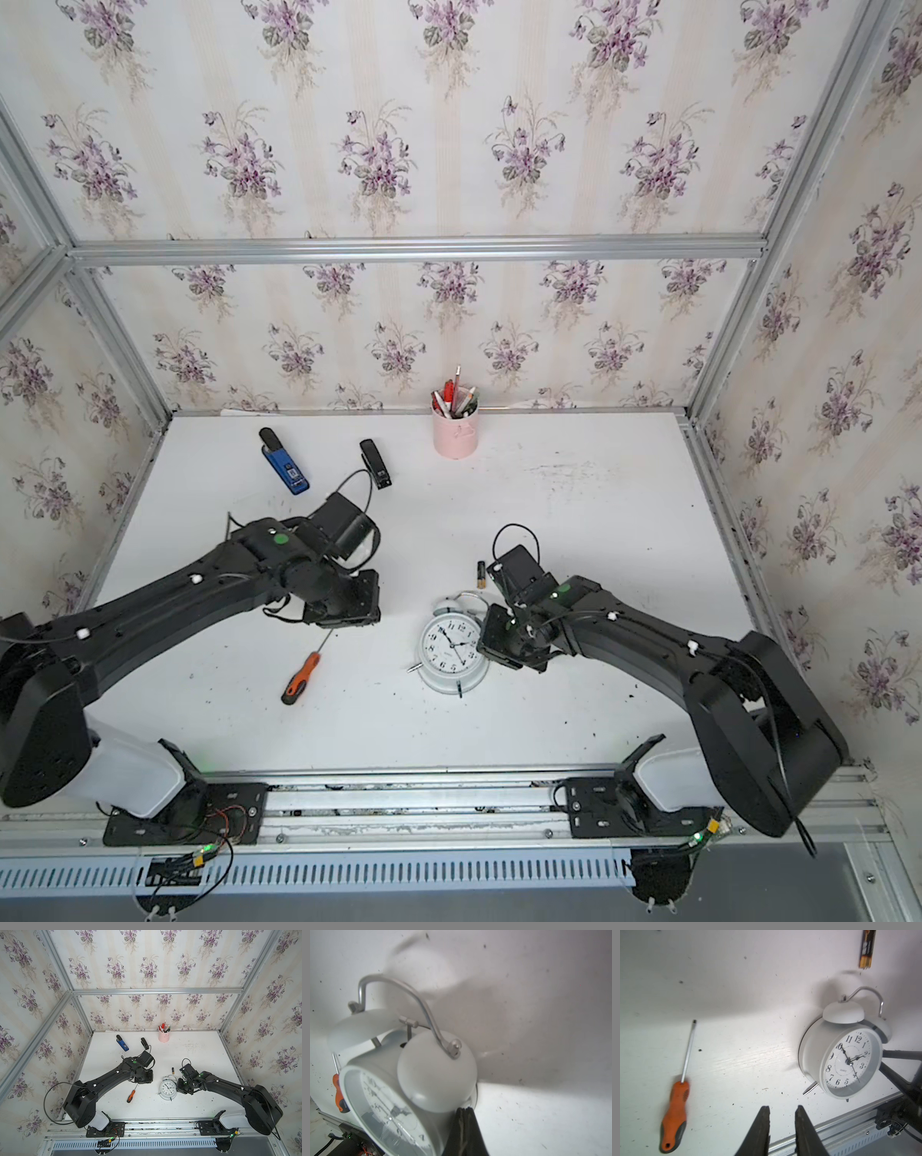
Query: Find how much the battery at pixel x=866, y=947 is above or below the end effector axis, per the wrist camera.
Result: I'd say 11.1 cm up.
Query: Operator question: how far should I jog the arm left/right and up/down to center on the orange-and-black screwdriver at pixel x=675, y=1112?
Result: Shift it 12.8 cm to the left and 5.8 cm down.
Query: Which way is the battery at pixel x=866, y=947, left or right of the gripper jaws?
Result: Hmm, right.
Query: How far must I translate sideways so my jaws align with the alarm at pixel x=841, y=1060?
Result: Roughly 8.8 cm to the right for the alarm at pixel x=841, y=1060.
